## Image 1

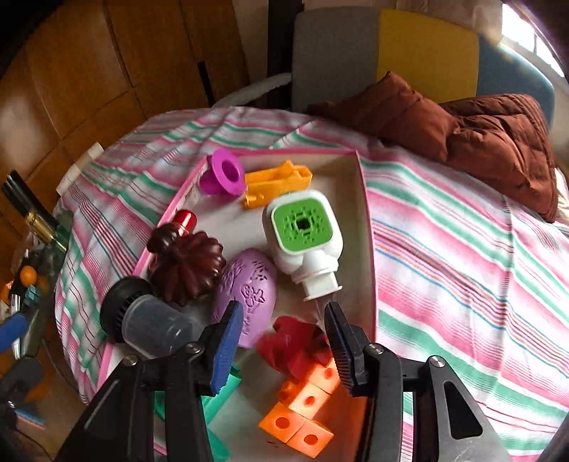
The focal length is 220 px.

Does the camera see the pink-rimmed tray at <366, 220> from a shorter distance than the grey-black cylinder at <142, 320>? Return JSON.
{"answer": false}

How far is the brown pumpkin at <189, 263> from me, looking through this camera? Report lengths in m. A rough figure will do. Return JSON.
{"answer_m": 0.14}

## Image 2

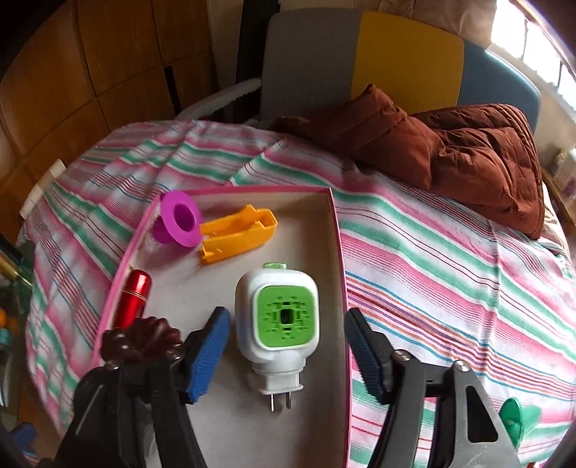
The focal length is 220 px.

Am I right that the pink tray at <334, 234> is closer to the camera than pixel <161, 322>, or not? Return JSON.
{"answer": false}

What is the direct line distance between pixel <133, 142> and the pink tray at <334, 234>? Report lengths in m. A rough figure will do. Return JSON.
{"answer_m": 0.54}

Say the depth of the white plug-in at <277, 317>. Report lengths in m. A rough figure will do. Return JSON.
{"answer_m": 0.11}

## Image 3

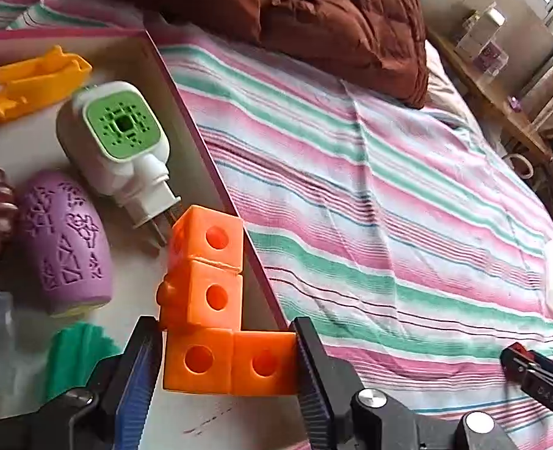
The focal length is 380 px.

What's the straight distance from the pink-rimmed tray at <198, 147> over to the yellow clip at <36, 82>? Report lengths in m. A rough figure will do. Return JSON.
{"answer_m": 0.11}

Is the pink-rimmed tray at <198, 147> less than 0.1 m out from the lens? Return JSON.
{"answer": false}

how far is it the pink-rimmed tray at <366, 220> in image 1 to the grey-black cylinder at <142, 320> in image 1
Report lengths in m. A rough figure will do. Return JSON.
{"answer_m": 0.18}

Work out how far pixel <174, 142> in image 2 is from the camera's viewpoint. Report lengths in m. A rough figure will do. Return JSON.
{"answer_m": 0.35}

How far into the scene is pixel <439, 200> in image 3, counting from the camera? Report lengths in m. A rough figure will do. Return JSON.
{"answer_m": 0.41}

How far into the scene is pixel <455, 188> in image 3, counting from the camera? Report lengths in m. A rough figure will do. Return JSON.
{"answer_m": 0.45}

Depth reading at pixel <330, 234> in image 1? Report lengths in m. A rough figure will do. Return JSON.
{"answer_m": 0.14}

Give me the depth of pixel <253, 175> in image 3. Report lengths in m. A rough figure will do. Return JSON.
{"answer_m": 0.26}

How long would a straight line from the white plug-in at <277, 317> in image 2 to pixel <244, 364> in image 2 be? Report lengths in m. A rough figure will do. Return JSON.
{"answer_m": 0.06}

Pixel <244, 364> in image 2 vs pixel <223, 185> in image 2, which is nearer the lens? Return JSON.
{"answer": "pixel <244, 364> in image 2"}

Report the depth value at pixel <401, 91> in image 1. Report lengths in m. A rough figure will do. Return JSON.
{"answer_m": 0.21}

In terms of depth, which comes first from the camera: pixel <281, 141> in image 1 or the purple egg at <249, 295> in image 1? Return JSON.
{"answer": "purple egg at <249, 295> in image 1"}

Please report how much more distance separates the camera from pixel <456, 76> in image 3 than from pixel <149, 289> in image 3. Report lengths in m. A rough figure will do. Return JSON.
{"answer_m": 0.79}

